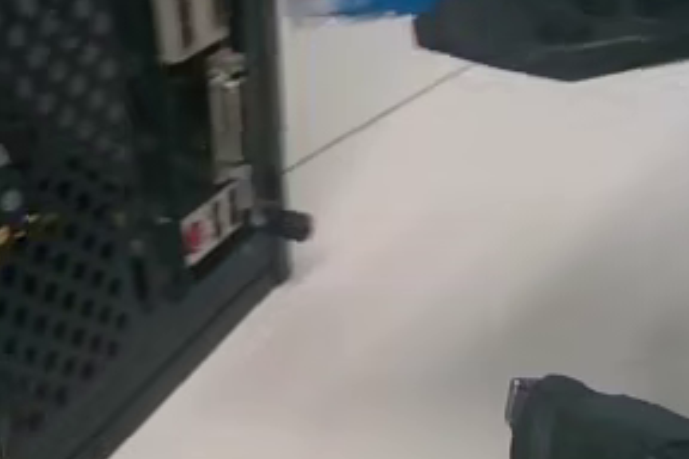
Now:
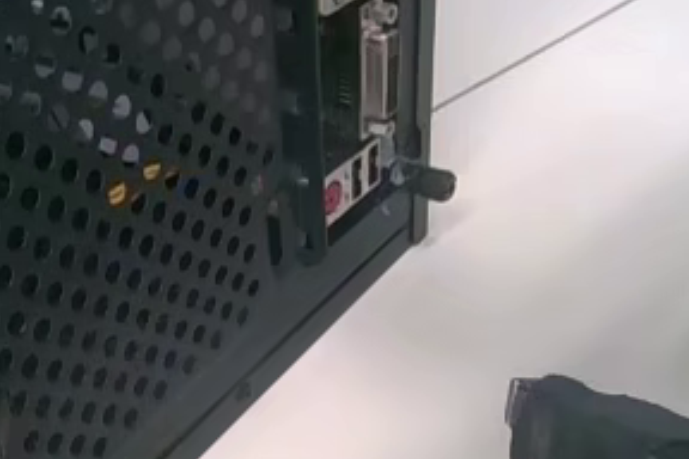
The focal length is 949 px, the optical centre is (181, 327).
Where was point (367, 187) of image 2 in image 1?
[228, 229]
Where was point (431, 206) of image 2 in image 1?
[293, 247]
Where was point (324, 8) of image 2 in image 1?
[172, 56]
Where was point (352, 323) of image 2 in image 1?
[223, 360]
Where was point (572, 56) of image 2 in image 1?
[420, 113]
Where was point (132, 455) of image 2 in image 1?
out of view
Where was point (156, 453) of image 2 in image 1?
out of view
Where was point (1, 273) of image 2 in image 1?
out of view
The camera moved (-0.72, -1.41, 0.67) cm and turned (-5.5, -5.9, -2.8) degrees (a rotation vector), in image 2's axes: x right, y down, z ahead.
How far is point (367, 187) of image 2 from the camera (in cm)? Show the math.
Match in image 1: (228, 229)
Lens distortion: small
With the camera's turn undone = (228, 229) rotated by (5.5, 5.9, 2.8) degrees = (335, 139)
Parallax in y = 139 − 187 = -48 px
Pixels from centre = 139 − 327 = -188 px
Depth = (focal length × move down − pixels from centre × move ahead) / parallax = (949 × (-1.41) − (-188) × 0.67) / (-48) = (-1338.09 − (-125.96)) / (-48) = -1212.13 / (-48) = 25.3 cm
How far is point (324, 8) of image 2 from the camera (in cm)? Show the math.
Match in image 1: (172, 56)
Lens distortion: small
With the camera's turn undone = (172, 56) rotated by (5.5, 5.9, 2.8) degrees = (287, -45)
Parallax in y = -45 − 8 = -53 px
Pixels from centre = -45 − 327 = -372 px
Depth = (focal length × move down − pixels from centre × move ahead) / parallax = (949 × (-1.41) − (-372) × 0.67) / (-53) = (-1338.09 − (-249.24)) / (-53) = -1088.85 / (-53) = 20.5 cm
